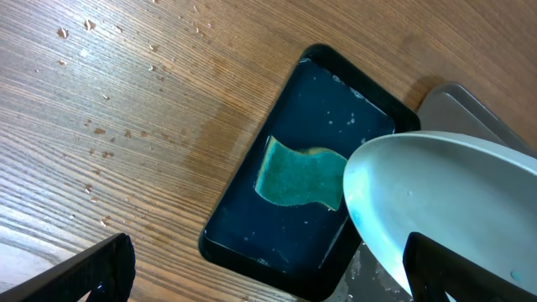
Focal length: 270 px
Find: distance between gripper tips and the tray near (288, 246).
277 mm

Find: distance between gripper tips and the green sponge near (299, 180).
222 mm

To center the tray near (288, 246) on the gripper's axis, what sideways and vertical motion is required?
right: 25 mm / down: 195 mm

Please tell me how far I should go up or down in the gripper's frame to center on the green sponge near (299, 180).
down: 96 mm

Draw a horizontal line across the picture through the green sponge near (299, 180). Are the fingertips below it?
yes

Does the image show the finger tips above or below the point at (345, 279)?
above

